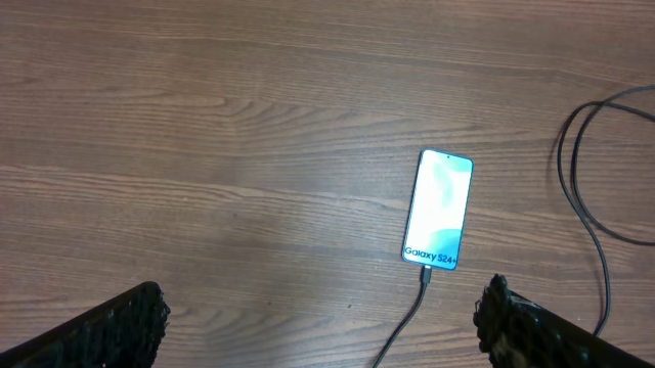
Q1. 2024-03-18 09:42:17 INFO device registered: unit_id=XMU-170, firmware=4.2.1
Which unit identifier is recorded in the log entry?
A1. XMU-170

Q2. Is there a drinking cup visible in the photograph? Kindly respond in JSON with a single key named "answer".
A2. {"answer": "no"}

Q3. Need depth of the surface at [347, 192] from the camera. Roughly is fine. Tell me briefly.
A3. Somewhere near 0.46 m.

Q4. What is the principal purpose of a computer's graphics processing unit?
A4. A graphics processing unit chiefly performs the calculations required to render images and video for display.

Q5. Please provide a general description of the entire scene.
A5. A smartphone with a brightly lit screen lies on a brown wood-grain surface, with a dark cable attached to its lower end. Another length of black cable curves along the right side. Two dark, textured gripper fingers extend into view from the lower left and lower right corners.

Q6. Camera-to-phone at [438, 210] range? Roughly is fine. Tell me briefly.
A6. Maybe 0.45 m.

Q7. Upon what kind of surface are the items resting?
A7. A brown wood-grain surface

